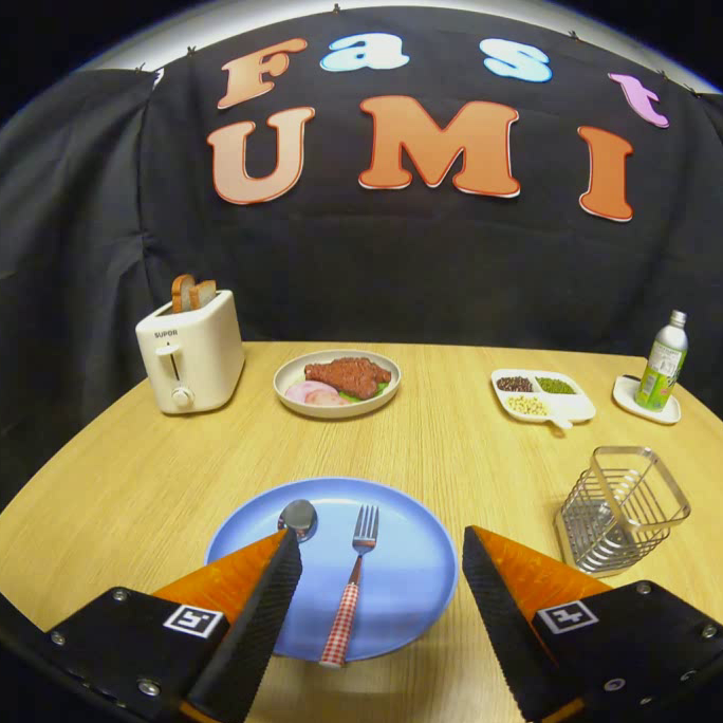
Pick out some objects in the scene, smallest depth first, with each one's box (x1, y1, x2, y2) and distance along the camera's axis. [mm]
blue plate: [207, 478, 458, 662], 241 mm
fork: [319, 505, 378, 668], 279 mm
metal spoon: [278, 499, 317, 543], 292 mm
green bottle: [635, 310, 688, 411], 392 mm
white toaster: [135, 290, 244, 414], 428 mm
white divided tray: [490, 369, 596, 429], 447 mm
round white plate: [612, 376, 682, 425], 509 mm
brown meat: [304, 357, 391, 400], 526 mm
round white plate: [274, 349, 402, 420], 564 mm

